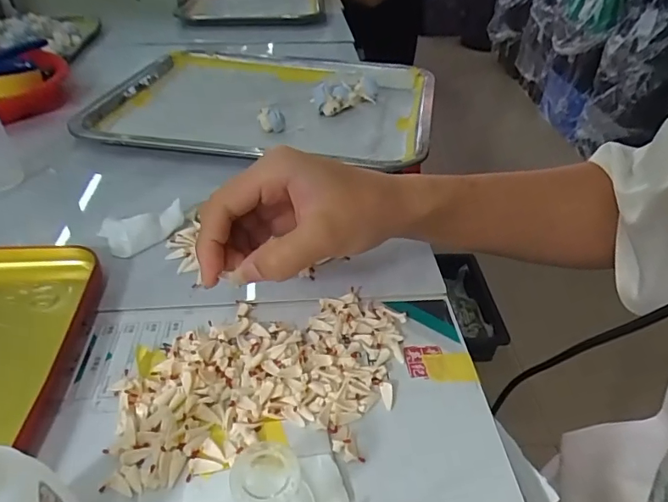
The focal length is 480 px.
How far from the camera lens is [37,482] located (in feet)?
0.568

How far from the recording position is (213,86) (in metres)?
0.580

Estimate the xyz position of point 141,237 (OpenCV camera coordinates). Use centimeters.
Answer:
(-13.8, -0.9, 34.2)

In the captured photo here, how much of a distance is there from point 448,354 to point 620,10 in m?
2.472

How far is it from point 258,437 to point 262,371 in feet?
0.129

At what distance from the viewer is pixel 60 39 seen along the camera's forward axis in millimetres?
709

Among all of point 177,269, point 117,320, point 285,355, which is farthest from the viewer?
point 177,269

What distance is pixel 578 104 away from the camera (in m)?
2.496

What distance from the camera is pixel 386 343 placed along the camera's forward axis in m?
0.279

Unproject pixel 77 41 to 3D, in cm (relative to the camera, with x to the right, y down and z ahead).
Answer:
(-38.5, -31.5, 71.7)

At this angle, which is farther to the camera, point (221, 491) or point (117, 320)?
point (117, 320)

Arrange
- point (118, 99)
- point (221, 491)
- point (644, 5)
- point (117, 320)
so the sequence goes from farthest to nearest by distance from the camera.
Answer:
point (644, 5)
point (118, 99)
point (117, 320)
point (221, 491)

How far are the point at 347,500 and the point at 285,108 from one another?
42.7 cm

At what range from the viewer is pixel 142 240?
342 mm

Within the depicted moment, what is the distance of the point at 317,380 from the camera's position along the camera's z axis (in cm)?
25.8

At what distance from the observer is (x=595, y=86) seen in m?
2.306

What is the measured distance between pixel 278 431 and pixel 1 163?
35.2cm

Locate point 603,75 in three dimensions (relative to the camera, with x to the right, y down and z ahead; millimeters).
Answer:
(1237, -804, 2197)

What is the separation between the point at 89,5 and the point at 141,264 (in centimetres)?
73.7

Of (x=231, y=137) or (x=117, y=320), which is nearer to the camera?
(x=117, y=320)

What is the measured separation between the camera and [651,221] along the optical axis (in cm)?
29.1

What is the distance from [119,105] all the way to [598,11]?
250.6 centimetres

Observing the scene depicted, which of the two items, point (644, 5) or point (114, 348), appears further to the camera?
point (644, 5)
